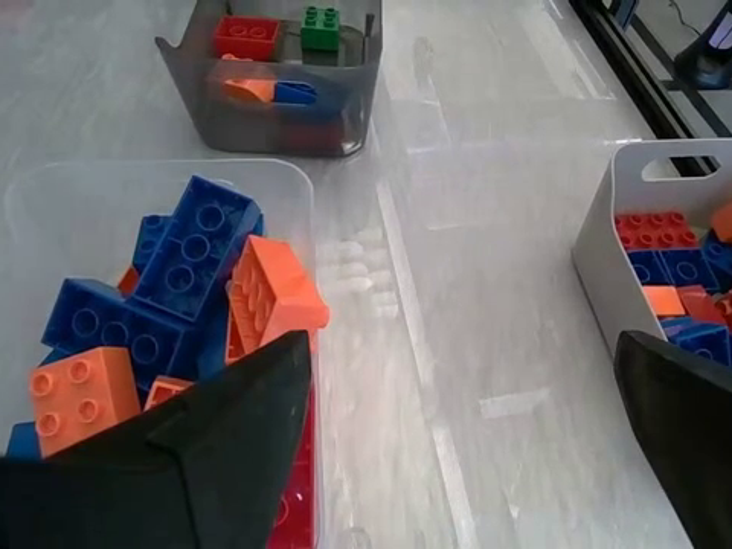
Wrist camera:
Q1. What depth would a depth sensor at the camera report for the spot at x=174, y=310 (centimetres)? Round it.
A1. 23

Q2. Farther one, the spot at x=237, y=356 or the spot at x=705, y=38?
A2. spot at x=705, y=38

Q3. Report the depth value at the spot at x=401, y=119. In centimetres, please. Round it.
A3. 41

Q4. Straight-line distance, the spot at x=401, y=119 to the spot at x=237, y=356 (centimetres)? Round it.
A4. 26

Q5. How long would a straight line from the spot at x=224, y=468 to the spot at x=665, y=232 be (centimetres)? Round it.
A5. 33

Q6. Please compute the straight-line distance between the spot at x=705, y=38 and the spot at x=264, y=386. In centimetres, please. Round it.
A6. 247

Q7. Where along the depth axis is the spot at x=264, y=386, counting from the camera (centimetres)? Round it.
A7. 8

